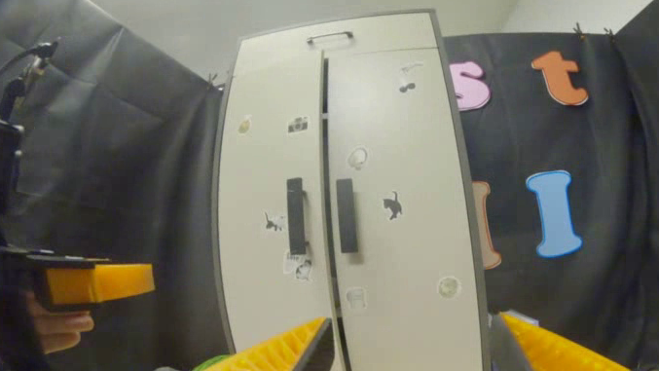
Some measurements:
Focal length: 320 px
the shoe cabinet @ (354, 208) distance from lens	0.559 m
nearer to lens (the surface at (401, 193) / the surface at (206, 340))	the surface at (401, 193)
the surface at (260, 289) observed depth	0.562 m
